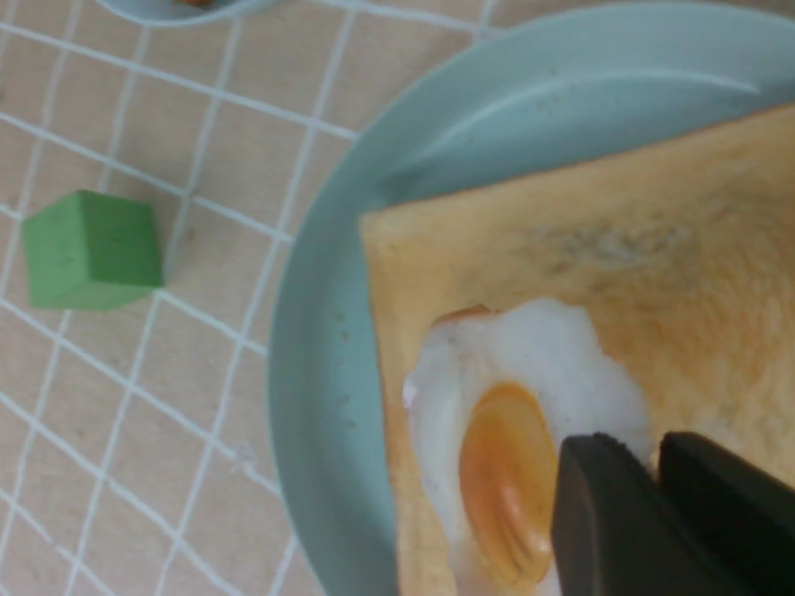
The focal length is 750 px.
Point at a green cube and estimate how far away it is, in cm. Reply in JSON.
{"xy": [91, 238], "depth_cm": 26.9}
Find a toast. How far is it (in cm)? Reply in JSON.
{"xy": [672, 234], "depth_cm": 17.2}
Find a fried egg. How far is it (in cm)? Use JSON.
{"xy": [514, 386], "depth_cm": 14.1}
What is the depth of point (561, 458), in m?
0.111
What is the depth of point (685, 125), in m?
0.188
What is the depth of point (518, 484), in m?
0.137
